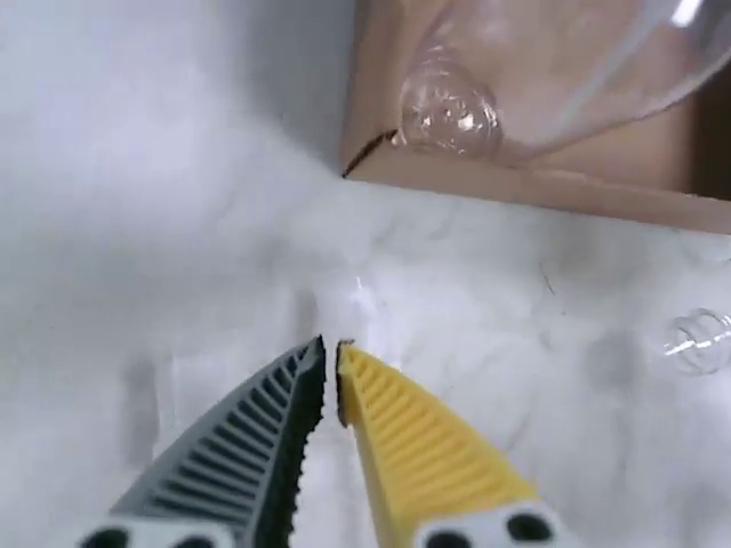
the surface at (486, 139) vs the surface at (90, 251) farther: the surface at (486, 139)
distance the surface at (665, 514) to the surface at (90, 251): 21.6 centimeters
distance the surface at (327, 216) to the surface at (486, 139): 6.5 centimeters
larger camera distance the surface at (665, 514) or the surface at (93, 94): the surface at (665, 514)
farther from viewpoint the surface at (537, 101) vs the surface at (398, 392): the surface at (537, 101)
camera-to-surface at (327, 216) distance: 16.9 centimeters
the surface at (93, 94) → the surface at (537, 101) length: 15.0 centimeters
